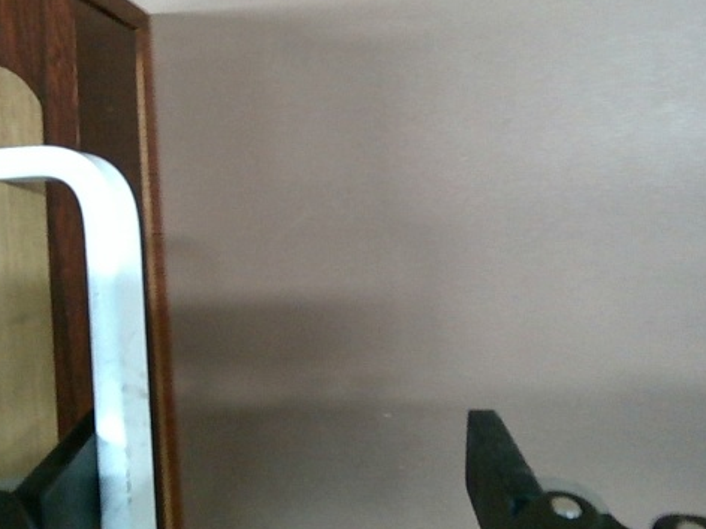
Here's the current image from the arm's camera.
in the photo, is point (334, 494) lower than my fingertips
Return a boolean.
True

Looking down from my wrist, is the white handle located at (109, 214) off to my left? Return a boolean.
True

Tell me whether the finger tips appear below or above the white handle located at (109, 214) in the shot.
Below

